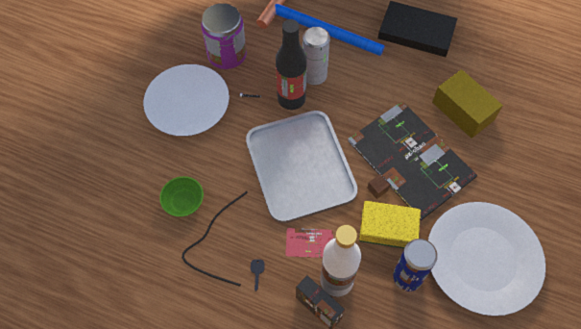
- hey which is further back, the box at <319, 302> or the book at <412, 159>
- the book
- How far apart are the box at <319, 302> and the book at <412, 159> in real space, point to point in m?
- about 0.357 m
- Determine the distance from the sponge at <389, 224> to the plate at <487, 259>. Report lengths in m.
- about 0.189 m
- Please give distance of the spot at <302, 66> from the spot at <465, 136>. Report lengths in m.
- about 0.365 m
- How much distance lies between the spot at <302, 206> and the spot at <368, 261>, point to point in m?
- about 0.159 m
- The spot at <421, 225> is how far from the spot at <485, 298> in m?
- about 0.169 m
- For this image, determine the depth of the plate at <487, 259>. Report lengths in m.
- about 1.076 m
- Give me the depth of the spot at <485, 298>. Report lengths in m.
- about 1.038 m
